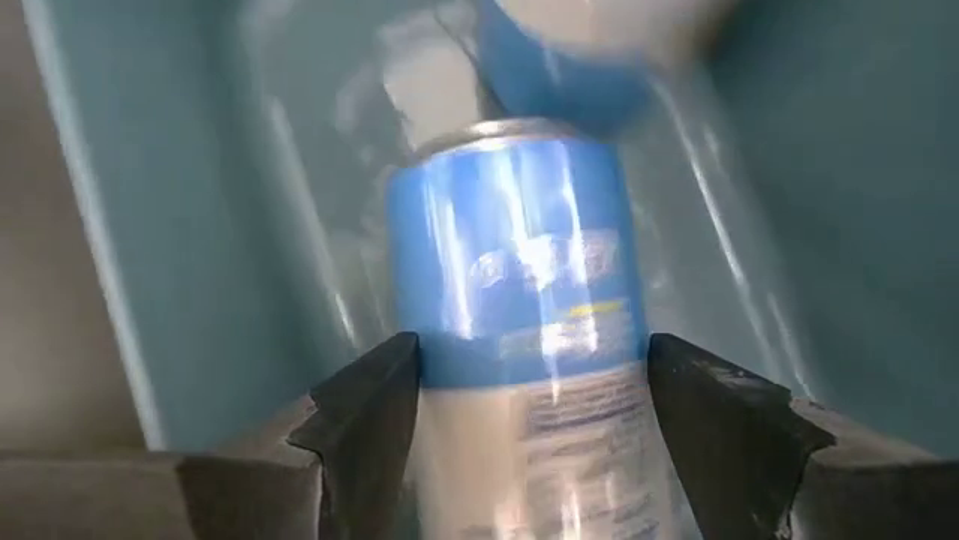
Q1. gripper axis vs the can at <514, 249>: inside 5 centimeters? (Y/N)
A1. Y.

